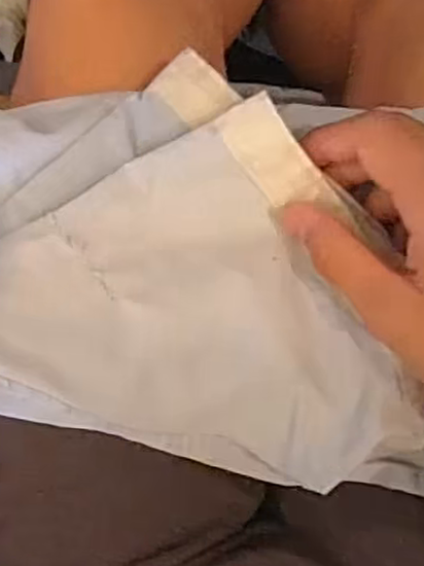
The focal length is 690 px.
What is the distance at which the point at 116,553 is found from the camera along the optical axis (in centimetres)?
32.5

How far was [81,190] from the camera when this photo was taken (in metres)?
0.296

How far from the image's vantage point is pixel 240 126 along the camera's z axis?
29.0cm

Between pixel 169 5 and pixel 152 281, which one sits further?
pixel 169 5

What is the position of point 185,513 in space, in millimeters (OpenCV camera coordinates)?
(-14, 109, 333)

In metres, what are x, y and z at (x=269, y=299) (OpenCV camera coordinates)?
(0.023, 0.007, 0.299)

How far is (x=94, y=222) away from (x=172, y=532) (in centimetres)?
15.2

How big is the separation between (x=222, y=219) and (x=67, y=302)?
7.6 centimetres

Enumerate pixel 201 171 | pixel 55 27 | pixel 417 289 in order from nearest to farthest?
pixel 417 289 < pixel 201 171 < pixel 55 27

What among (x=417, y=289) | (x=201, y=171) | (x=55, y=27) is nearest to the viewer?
(x=417, y=289)

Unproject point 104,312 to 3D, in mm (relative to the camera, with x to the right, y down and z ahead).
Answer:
(-45, 12, 286)

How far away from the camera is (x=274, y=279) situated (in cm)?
30.3

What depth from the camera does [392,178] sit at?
0.271 meters

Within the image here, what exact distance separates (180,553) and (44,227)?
0.168 m

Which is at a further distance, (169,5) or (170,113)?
(169,5)

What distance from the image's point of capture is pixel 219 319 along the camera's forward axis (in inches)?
11.57

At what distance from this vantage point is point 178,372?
0.291m

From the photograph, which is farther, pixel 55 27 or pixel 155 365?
pixel 55 27

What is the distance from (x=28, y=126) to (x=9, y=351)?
101 millimetres

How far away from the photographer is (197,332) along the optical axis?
292 mm

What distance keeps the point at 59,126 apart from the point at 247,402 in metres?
0.146

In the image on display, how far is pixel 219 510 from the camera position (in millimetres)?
338
